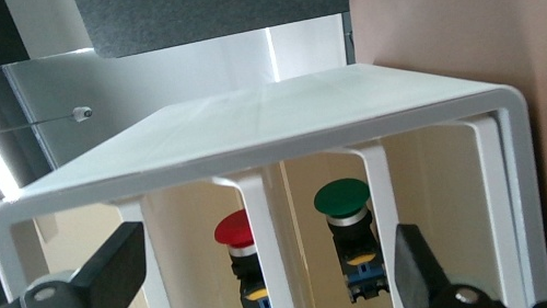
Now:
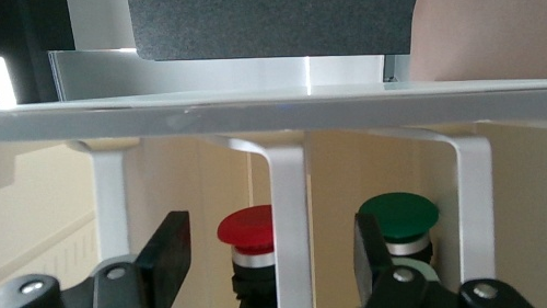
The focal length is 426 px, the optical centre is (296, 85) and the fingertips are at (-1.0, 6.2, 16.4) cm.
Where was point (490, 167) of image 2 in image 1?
[387, 164]
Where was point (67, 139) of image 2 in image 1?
[100, 203]
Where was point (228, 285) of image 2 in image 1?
[229, 271]
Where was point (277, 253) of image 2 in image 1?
[257, 246]
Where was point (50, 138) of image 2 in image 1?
[88, 204]
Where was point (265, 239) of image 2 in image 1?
[248, 236]
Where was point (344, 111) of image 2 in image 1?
[283, 149]
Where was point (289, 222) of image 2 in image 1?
[261, 225]
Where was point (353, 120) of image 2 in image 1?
[291, 153]
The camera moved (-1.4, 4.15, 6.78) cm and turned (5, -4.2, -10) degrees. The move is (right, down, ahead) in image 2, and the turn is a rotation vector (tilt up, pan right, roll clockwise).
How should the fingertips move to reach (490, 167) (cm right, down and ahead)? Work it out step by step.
Match in image 1: (387, 164)
Lens distortion: small
With the camera's turn undone = (387, 164) rotated by (-5, 4.2, 10) degrees = (403, 223)
Parallax in x = 403 − 490 = -87 px
Pixels from centre = 403 − 296 = 107 px
Depth = (focal length × move right − pixels from centre × move ahead) ÷ parallax = (426 × (-1.4) − 107 × 6.78) ÷ (-87) = (-596.4 − 725.46) ÷ (-87) = -1321.86 ÷ (-87) = 15.2 cm
Right of the camera = (x − centre x) × depth ÷ focal length = (490 − 296) × 15.2 ÷ 426 = 6.9 cm
Down from the camera = (y − centre y) × depth ÷ focal length = (167 − 85) × 15.2 ÷ 426 = 2.9 cm
From the fingertips = (right, down, depth) − fingertips = (6.9, 2.9, 15.2) − (-1.0, 6.2, 16.4) = (7.9, -3.3, -1.2) cm
Between the fingers? no
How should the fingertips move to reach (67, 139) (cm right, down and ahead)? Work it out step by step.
Match in image 1: (100, 203)
Lens distortion: small
With the camera's turn undone = (100, 203) rotated by (-5, 4.2, 10) degrees = (112, 206)
Parallax in y = 206 − 139 = 67 px
Pixels from centre = 206 − 85 = 121 px
Depth = (focal length × move down − pixels from centre × move ahead) ÷ parallax = (426 × 4.15 − 121 × 6.78) ÷ 67 = (1767.9 − 820.38) ÷ 67 = 947.52 ÷ 67 = 14.1 cm
Right of the camera = (x − centre x) × depth ÷ focal length = (67 − 296) × 14.1 ÷ 426 = -7.6 cm
Down from the camera = (y − centre y) × depth ÷ focal length = (139 − 85) × 14.1 ÷ 426 = 1.8 cm
From the fingertips = (right, down, depth) − fingertips = (-7.6, 1.8, 14.1) − (-1.0, 6.2, 16.4) = (-6.6, -4.4, -2.3) cm
Between the fingers? no
